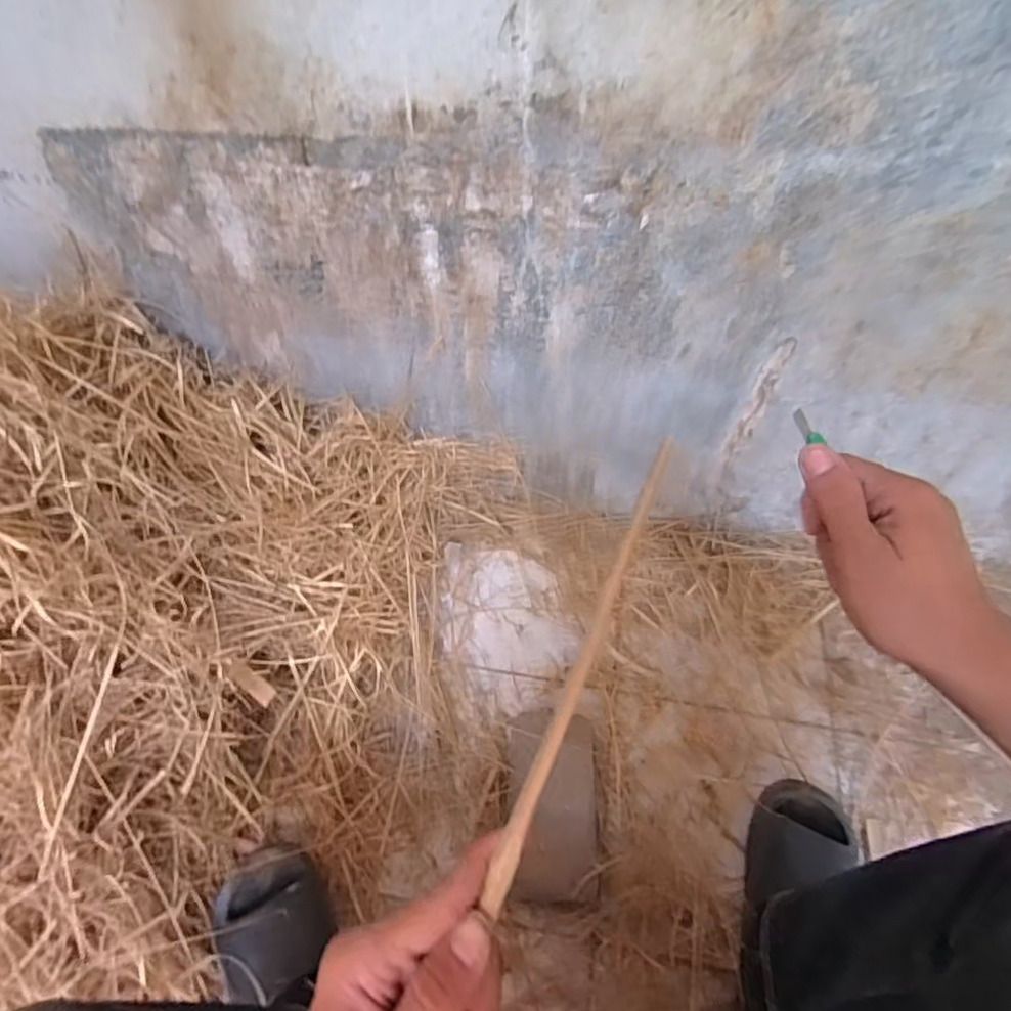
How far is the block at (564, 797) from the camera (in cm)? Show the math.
Opposite edges: (548, 709), (553, 904)
True size ≈ 24.2 cm
Size in pixels = √((553 - 548)² + (904 - 709)²) = 195 px
Focal length ≈ 620 px
Distance from the camera = focal length · true size / size in pixels = 620 · 24.2 / 195 = 76.9 cm
